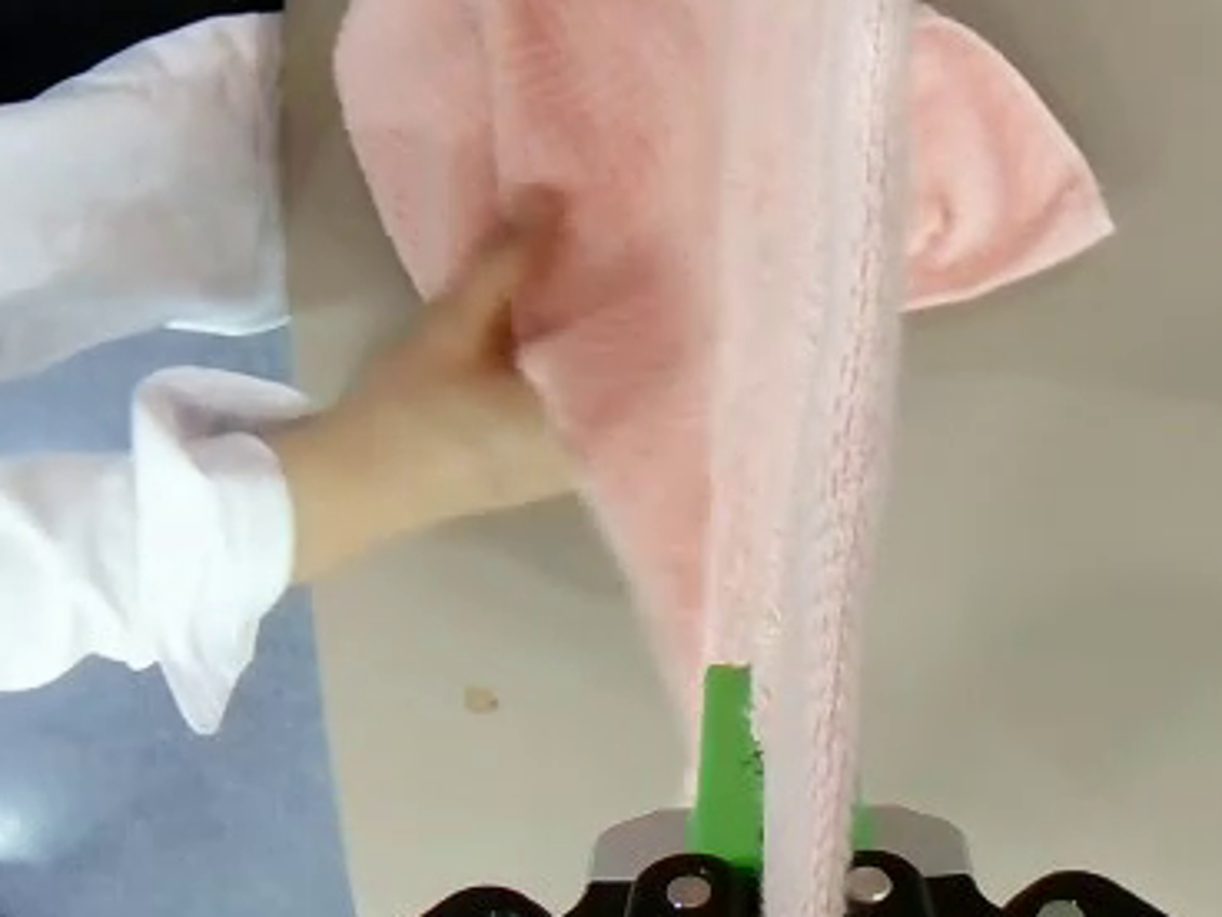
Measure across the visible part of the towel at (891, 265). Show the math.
Actual size ~ 23.6 cm
Opposite edges: (530, 377), (1098, 202)
Size in the image = sqrt((1098 - 530)**2 + (377 - 202)**2) = 594 px
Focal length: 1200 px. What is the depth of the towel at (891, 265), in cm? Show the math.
Depth = focal length * actual size / size in the image = 1200 * 23.6 / 594 = 47.7 cm
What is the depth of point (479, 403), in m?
0.44
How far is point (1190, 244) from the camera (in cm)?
47.2
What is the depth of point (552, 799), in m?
0.61
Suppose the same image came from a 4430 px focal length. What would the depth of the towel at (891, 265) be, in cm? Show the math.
Depth = focal length * actual size / size in the image = 4430 * 23.6 / 594 = 176.0 cm
